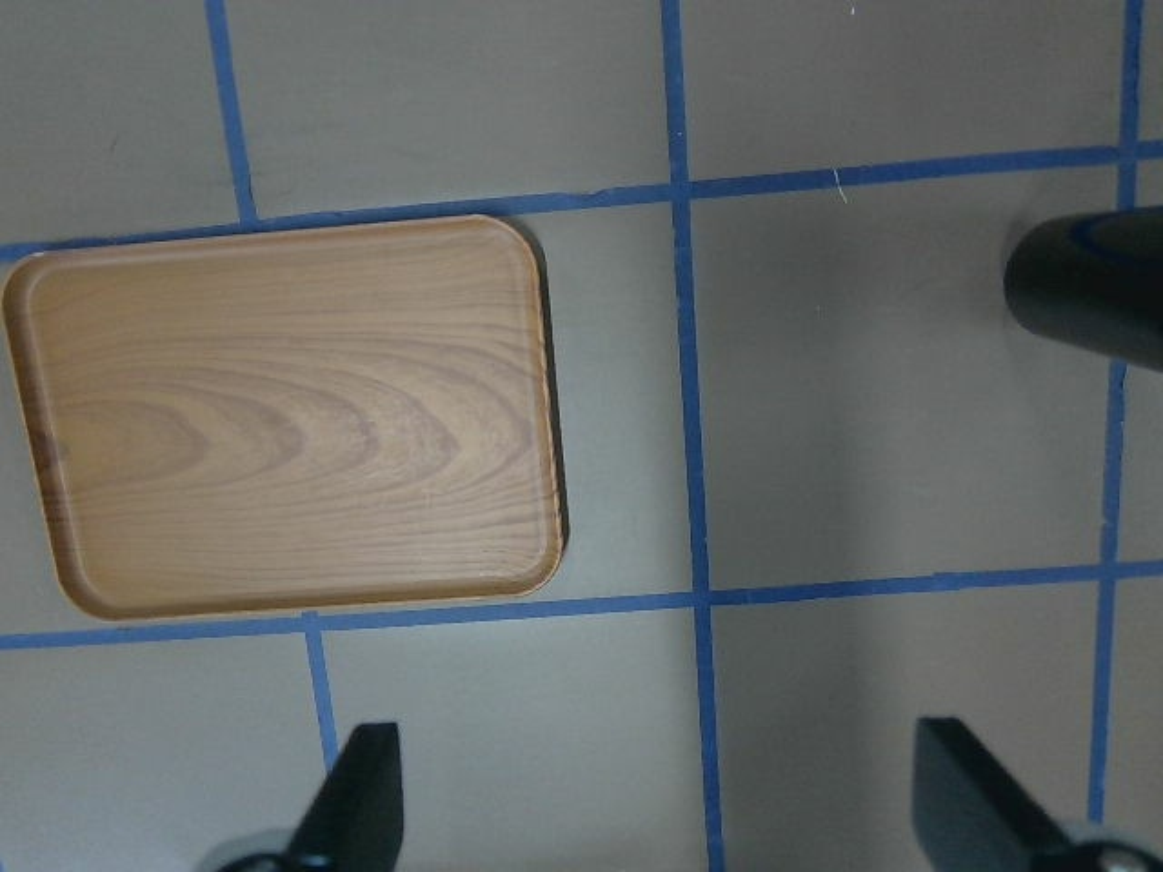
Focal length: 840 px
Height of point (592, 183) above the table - 0 mm
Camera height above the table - 480 mm
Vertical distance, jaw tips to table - 334 mm
